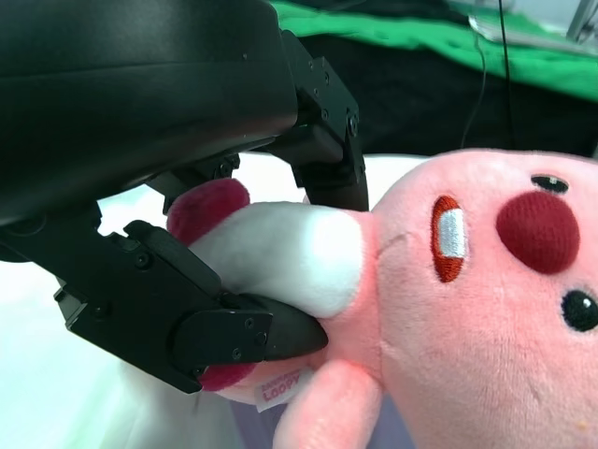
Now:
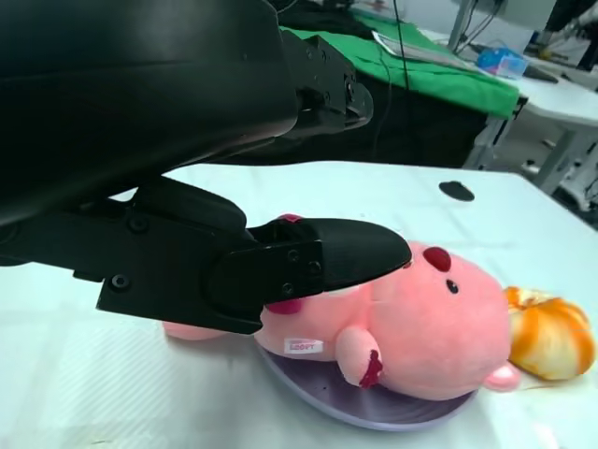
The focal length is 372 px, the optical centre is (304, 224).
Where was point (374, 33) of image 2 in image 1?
[471, 20]
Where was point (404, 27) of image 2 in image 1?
[509, 16]
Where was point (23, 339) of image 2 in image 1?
out of view
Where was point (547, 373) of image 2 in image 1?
out of view
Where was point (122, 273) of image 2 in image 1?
on the gripper
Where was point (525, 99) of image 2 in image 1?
out of view
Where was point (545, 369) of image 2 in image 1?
out of view
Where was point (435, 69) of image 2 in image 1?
[548, 56]
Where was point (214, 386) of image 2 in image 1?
[166, 433]
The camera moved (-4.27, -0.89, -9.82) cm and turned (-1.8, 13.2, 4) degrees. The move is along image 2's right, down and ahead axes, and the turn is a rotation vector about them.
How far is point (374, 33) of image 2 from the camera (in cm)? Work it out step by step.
In image 1: (471, 20)
Lens distortion: small
Without the rotation = (471, 20) rotated by (1.8, -13.2, -4) degrees = (364, 11)
Shift in y = 11 − 33 = -22 px
Pixels from centre = 11 − 224 = -213 px
Depth = (focal length × move down − pixels from centre × move ahead) ÷ shift = (372 × (-0.89) − (-213) × (-9.82)) ÷ (-22) = (-331.08 − 2091.66) ÷ (-22) = -2422.74 ÷ (-22) = 110.1 cm
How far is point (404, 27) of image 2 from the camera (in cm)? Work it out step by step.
In image 1: (509, 16)
Lens distortion: small
Without the rotation = (509, 16) rotated by (1.8, -13.2, -4) degrees = (397, 9)
Shift in y = 9 − 27 = -18 px
Pixels from centre = 9 − 224 = -215 px
Depth = (focal length × move down − pixels from centre × move ahead) ÷ shift = (372 × (-0.89) − (-215) × (-9.82)) ÷ (-18) = (-331.08 − 2111.3) ÷ (-18) = -2442.38 ÷ (-18) = 135.7 cm
